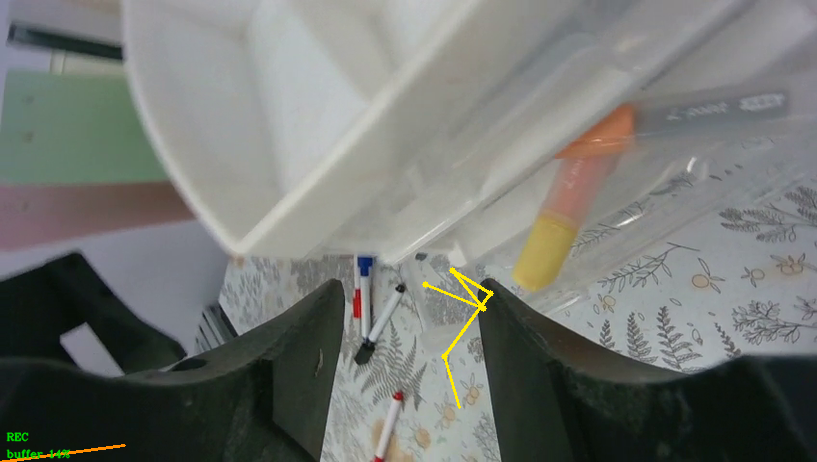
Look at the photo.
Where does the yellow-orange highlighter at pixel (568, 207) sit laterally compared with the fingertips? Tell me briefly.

Around 83 mm to the right.

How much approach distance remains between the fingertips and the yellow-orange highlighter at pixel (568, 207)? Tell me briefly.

70 mm forward.

